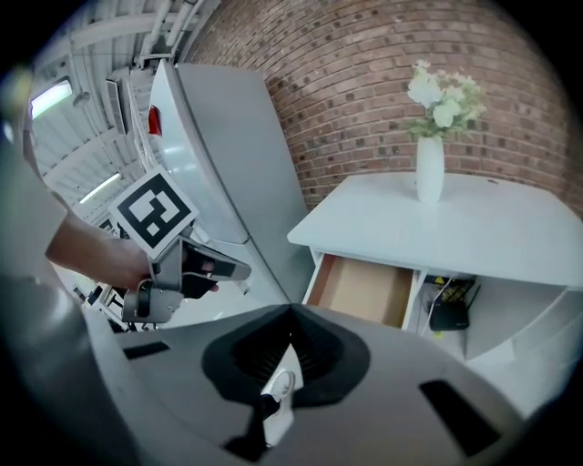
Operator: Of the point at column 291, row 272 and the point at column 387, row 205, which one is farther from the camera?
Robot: The point at column 291, row 272
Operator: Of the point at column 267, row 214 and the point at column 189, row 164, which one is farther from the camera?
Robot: The point at column 267, row 214
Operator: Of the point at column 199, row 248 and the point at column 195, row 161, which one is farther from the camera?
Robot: The point at column 195, row 161
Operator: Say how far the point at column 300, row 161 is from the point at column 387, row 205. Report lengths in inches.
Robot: ~26.5 in
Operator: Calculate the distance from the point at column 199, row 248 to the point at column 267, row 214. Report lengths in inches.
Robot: ~21.9 in
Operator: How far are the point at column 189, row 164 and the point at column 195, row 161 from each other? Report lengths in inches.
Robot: ~2.4 in
